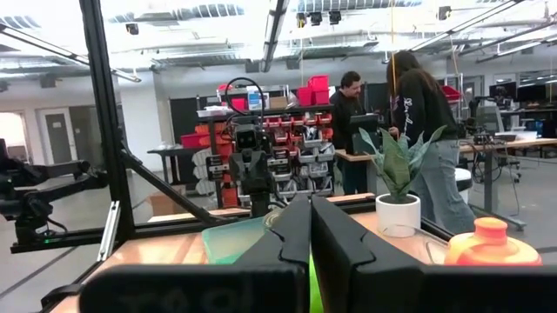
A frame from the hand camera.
depth from camera for the spot at pixel 70,125

About 4.40 metres.

Can you tell how far the spot at pixel 364,163 is from the camera?

About 2.46 metres.

How far apart, point to point, are the spot at pixel 364,163 and the spot at pixel 497,199?

About 1.34 metres.

Work out whether the spot at pixel 72,26 or the spot at pixel 160,108 is the more distant one.

The spot at pixel 160,108.

The spot at pixel 357,26 closer than the spot at pixel 497,199? Write 1 for yes and 0 for no.

0

